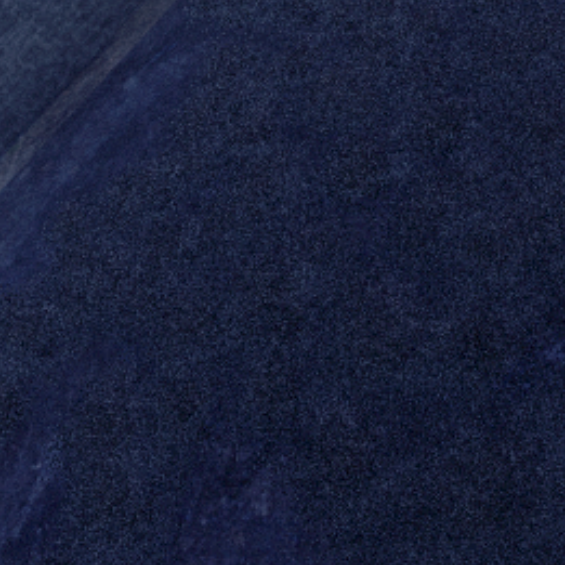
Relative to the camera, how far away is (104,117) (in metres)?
10.5

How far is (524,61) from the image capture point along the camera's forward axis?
6119 millimetres

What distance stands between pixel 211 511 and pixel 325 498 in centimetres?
112

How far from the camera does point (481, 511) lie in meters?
4.37

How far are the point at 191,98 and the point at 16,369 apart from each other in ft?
12.9

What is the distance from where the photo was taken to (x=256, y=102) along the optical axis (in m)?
7.77

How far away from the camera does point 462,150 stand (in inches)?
251

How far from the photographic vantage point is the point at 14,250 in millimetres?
9665

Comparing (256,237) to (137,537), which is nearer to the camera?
(137,537)

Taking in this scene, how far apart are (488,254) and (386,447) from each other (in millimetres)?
1578

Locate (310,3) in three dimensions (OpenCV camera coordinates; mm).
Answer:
(371, -3670, 8632)

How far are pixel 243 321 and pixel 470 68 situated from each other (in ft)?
10.6

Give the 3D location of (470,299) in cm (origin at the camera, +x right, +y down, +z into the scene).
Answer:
(130, 8, 500)

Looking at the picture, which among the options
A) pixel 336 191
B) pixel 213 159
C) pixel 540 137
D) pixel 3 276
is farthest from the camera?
pixel 3 276

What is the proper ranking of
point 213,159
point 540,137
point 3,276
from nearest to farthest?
point 540,137 < point 213,159 < point 3,276

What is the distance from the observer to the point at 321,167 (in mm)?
7249

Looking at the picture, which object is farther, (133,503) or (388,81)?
(388,81)

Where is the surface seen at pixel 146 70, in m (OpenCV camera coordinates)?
(-2.20, -3.43, 10.62)

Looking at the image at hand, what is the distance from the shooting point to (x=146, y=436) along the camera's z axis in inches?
243

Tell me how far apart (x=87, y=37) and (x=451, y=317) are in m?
9.46

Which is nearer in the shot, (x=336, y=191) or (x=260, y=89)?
(x=336, y=191)

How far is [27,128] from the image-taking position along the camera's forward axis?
11795 mm

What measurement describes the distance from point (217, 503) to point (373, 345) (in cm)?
175
